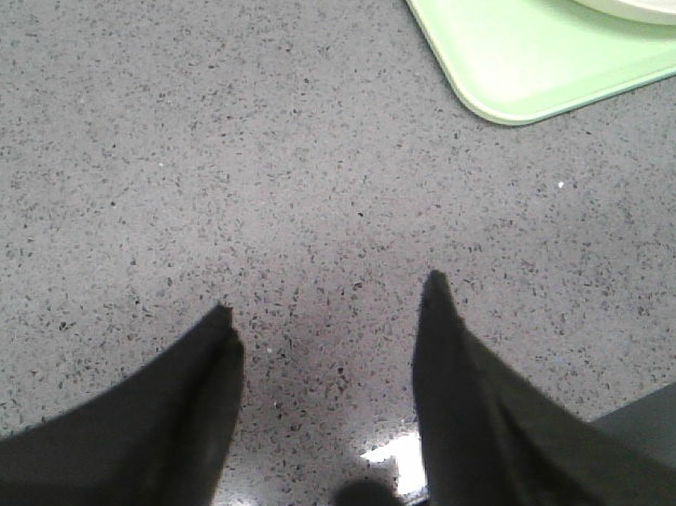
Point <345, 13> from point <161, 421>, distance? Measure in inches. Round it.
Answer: 11 in.
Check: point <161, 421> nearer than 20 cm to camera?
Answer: Yes.
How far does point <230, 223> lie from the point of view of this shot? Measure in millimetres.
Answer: 267 mm.
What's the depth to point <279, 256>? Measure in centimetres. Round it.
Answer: 26 cm.
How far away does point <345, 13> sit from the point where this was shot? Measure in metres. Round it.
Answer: 0.31 m.
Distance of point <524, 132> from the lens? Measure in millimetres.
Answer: 296 mm.
